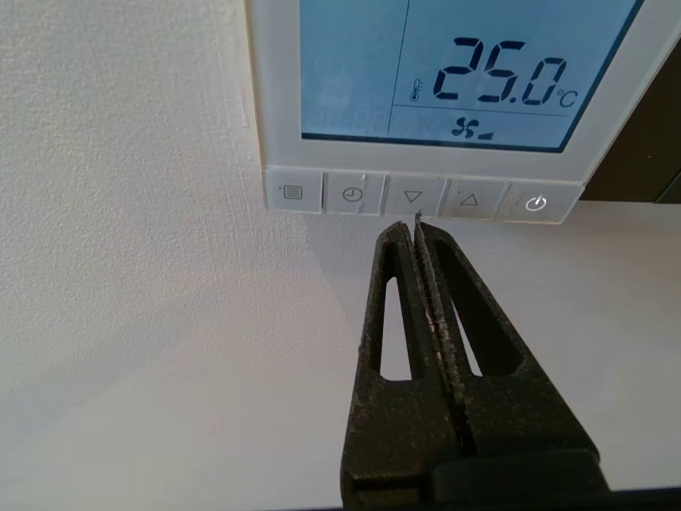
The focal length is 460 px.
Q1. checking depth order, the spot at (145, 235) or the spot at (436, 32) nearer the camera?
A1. The spot at (436, 32) is closest.

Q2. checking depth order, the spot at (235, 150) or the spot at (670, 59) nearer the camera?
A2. The spot at (670, 59) is closest.

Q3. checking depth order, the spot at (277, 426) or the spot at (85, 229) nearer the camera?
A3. The spot at (85, 229) is closest.

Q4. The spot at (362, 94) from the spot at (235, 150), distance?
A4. Just about 5.1 centimeters.

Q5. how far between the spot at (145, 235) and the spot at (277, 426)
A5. I get 16.0 centimeters.

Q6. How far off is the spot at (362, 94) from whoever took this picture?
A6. Approximately 9.3 centimeters.

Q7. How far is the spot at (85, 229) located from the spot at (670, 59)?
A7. Roughly 16.9 centimeters.

